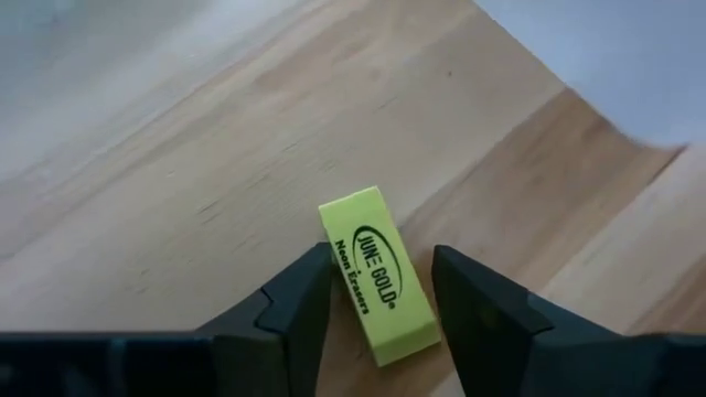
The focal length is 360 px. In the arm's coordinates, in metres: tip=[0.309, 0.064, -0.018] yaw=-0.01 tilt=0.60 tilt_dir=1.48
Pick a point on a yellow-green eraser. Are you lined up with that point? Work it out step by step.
Yellow-green eraser: at (375, 274)
Going straight down, the gripper lands at: (388, 263)
Offset right in the image ≈ -0.005 m
Offset up in the image ≈ -0.003 m
Image right, in the arm's axes = (cos(yaw), sin(yaw)) = (cos(-0.01), sin(-0.01)) = (1.000, -0.010)
Image up, in the arm's axes = (-sin(yaw), cos(yaw)) = (0.010, 1.000)
Move = offset right × image right + offset up × image up = -0.005 × (1.000, -0.010) + (-0.003) × (0.010, 1.000) = (-0.005, -0.003) m
Target = tip + move = (0.309, 0.064) + (-0.005, -0.003) = (0.304, 0.061) m
Length of the move = √((-0.005)² + (-0.003)²) = 0.006 m
Lined up (within 0.02 m)? 0.006 < 0.02, so yes
